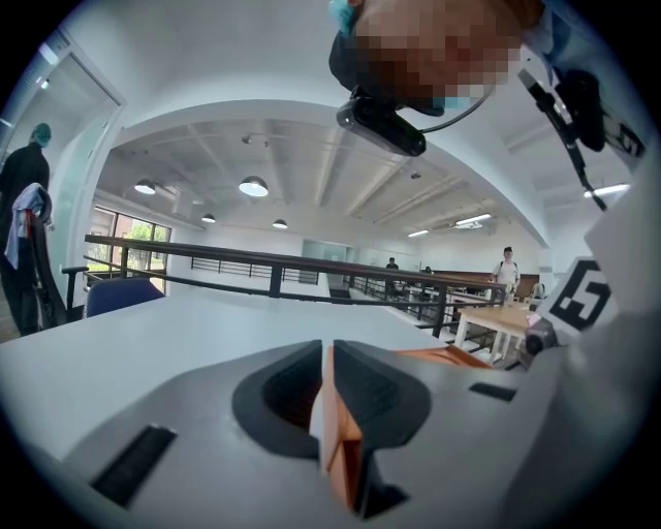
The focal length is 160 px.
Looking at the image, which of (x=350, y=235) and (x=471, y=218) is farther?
(x=350, y=235)

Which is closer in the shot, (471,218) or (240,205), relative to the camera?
(471,218)

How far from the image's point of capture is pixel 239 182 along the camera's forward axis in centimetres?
452.6

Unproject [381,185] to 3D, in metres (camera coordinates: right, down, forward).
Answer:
(1.523, -2.378, 4.197)

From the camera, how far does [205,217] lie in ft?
16.044

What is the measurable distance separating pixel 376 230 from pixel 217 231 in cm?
666.6

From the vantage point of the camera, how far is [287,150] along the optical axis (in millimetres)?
3323

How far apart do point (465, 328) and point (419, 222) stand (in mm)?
5894

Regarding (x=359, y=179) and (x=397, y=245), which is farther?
(x=397, y=245)

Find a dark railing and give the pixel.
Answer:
(206, 258)

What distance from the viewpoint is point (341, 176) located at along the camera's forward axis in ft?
14.095

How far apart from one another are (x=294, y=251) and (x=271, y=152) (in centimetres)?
369.3

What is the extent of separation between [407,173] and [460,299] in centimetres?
325.8

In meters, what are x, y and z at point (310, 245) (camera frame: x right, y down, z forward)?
(-0.803, -0.810, 6.199)

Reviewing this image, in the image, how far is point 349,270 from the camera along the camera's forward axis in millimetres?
998

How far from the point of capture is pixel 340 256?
6393 millimetres

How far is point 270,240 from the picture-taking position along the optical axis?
19.545ft

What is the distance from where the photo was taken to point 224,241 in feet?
18.473
